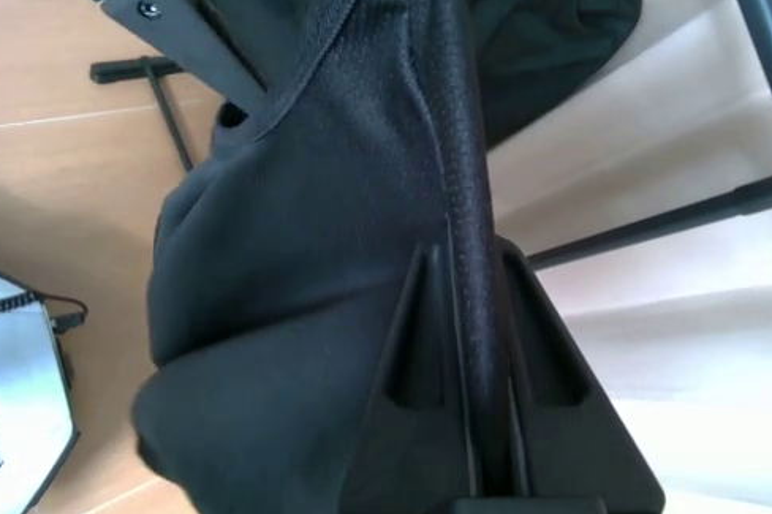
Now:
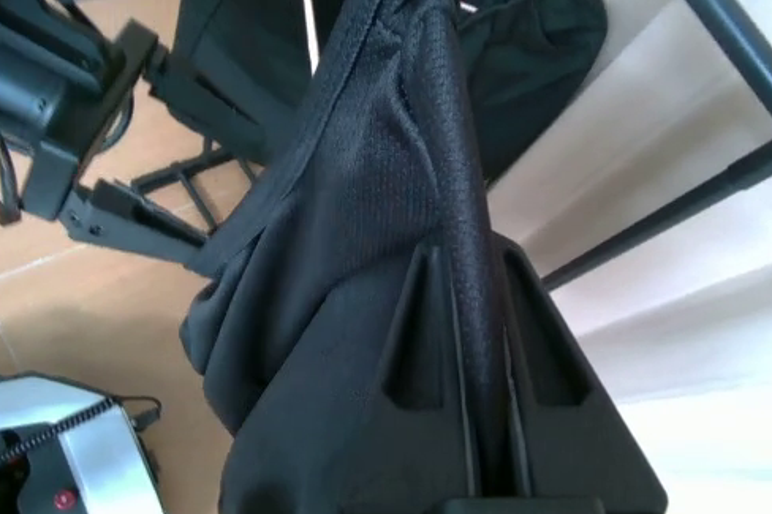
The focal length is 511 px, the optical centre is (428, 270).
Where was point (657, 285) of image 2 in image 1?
[618, 289]
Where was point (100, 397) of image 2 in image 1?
[20, 290]
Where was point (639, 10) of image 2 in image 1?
[676, 10]
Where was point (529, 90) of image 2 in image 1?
[543, 67]
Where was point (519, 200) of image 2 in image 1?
[500, 179]
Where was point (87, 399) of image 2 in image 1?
[5, 289]
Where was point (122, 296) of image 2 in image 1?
[61, 187]
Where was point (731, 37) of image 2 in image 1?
out of view
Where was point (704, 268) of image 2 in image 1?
[668, 282]
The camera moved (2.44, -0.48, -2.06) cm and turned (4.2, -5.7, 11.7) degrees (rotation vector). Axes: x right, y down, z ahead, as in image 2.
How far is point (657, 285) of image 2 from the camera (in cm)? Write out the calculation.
Same point in image 1: (618, 289)
Lens distortion: small
Corrected for the turn = (618, 289) rotated by (-4.2, 5.7, -11.7) degrees = (682, 282)
Shift in x = 682 - 657 = 25 px
Pixels from centre = 682 - 428 = 254 px
Depth = (focal length * move right - pixels from centre * move ahead) / shift = (511 * 2.44 - 254 * (-2.06)) / 25 = (1246.84 - (-523.24)) / 25 = 1770.08 / 25 = 70.8 cm
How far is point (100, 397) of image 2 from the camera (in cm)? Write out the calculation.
Same point in image 1: (20, 290)
Lens distortion: small
Corrected for the turn = (20, 290) rotated by (-4.2, 5.7, -11.7) degrees = (108, 398)
Shift in x = 108 - 100 = 8 px, too small to triangulate
Depth by eye ~ 87.4 cm
